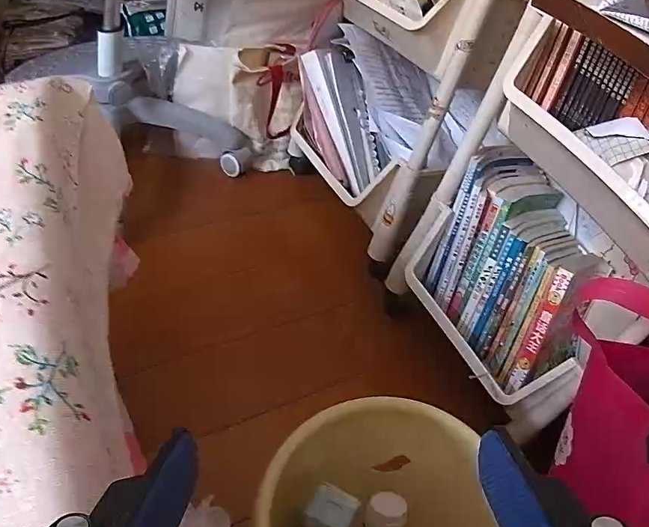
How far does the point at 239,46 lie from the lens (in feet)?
2.564

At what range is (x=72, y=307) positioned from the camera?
0.177 meters

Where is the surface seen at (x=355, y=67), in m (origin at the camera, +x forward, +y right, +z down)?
(0.755, 0.051, -0.343)

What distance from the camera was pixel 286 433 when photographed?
59.6cm

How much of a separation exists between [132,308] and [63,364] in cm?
56.2

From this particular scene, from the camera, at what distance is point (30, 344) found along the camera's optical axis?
0.484 feet

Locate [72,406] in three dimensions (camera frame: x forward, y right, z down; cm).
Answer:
(14.1, -9.0, 4.9)

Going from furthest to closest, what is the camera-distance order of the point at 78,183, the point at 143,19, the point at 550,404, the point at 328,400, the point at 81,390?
1. the point at 143,19
2. the point at 328,400
3. the point at 550,404
4. the point at 78,183
5. the point at 81,390

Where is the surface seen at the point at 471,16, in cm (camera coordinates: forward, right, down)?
(51.0, 18.3, -32.2)

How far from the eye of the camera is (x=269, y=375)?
2.137 ft

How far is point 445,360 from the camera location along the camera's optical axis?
73.7cm

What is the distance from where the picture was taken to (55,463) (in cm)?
12.2

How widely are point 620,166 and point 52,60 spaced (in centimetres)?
102.3

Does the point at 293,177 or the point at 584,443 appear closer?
the point at 584,443

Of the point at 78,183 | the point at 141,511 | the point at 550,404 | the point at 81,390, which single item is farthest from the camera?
the point at 550,404

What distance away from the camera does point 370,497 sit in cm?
45.1

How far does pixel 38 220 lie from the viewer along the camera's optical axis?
19.1 cm

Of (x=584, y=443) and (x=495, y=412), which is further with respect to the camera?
(x=495, y=412)

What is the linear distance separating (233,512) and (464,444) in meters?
0.314

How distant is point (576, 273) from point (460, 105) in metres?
0.285

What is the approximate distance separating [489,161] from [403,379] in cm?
35.4

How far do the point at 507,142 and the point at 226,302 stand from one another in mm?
508

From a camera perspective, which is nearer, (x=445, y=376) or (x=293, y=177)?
(x=445, y=376)
